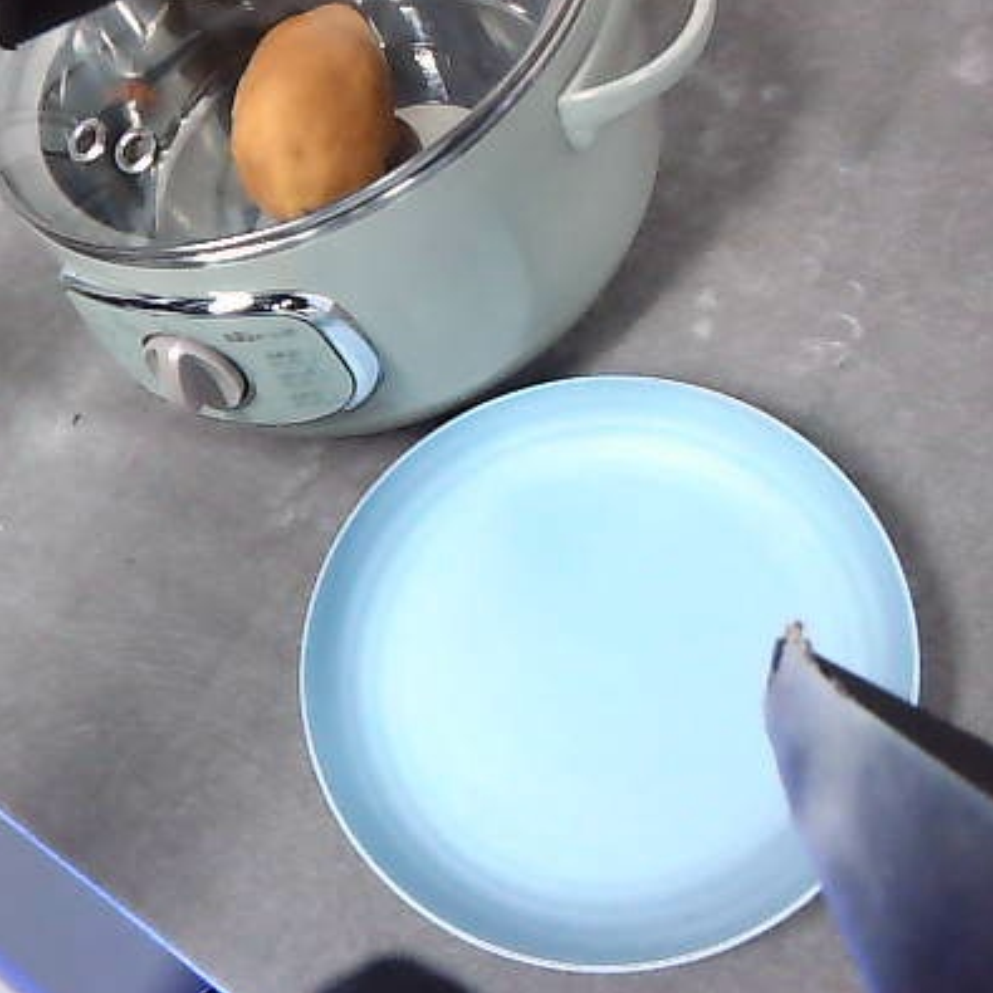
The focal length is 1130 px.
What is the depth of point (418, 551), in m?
0.431
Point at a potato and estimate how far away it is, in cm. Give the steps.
Pixel: (315, 109)
Endpoints: (231, 143), (389, 77)
Size in the image = √((389 - 231)² + (143 - 77)²) = 171 px
True size ≈ 6.7 cm
Distance from the camera = focal length × true size / size in the image = 1130 × 6.7 / 171 = 44.3 cm
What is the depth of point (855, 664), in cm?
35.8
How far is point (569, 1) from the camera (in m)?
0.356
